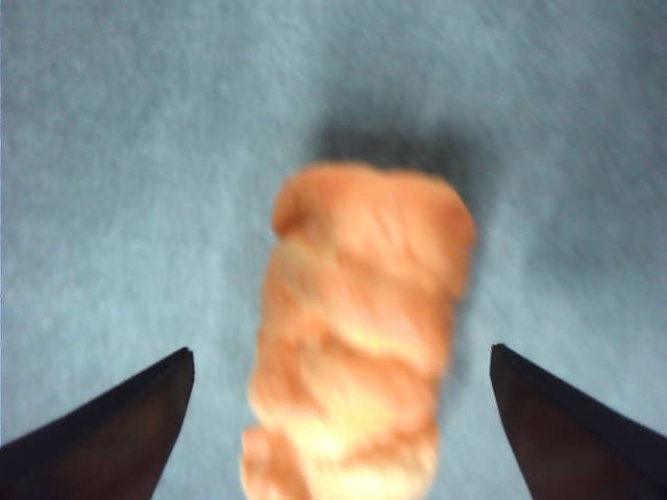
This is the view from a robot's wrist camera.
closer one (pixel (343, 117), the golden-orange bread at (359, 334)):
The golden-orange bread at (359, 334)
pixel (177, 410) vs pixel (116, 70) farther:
Pixel (116, 70)
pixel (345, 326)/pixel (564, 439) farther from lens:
Pixel (345, 326)
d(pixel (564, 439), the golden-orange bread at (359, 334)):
4.8cm
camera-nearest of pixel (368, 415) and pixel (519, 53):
Pixel (368, 415)
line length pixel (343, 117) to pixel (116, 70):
8.1cm
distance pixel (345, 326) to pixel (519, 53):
9.5cm
